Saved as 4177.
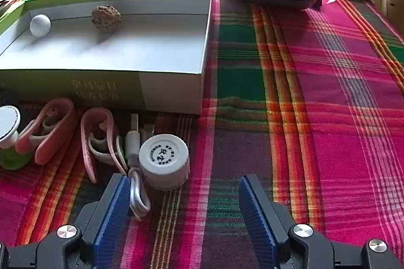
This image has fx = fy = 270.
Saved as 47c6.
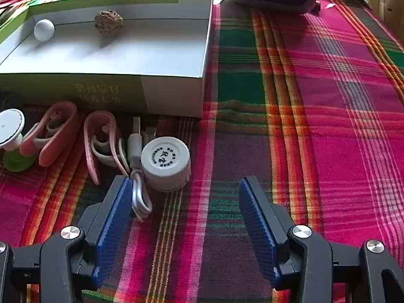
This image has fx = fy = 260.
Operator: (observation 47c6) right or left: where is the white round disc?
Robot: left
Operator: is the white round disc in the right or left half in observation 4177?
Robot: left
